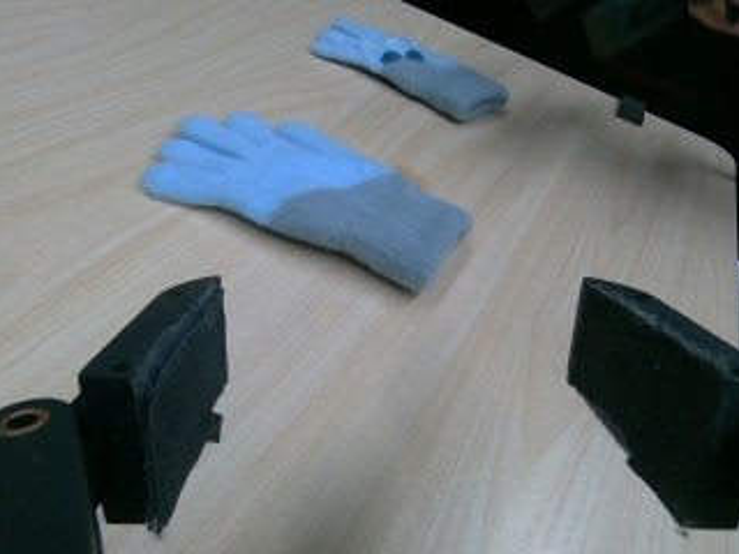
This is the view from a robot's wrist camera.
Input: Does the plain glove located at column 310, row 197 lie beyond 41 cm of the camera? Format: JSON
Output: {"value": false}
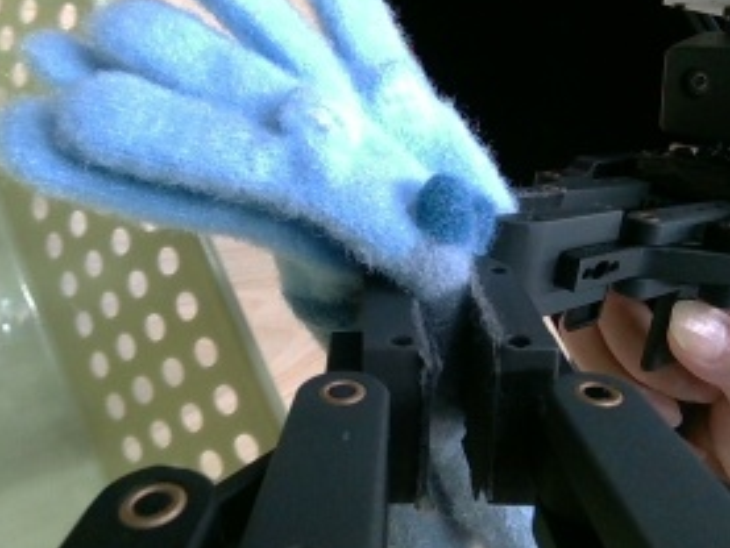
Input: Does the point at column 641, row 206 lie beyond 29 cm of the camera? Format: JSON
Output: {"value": false}
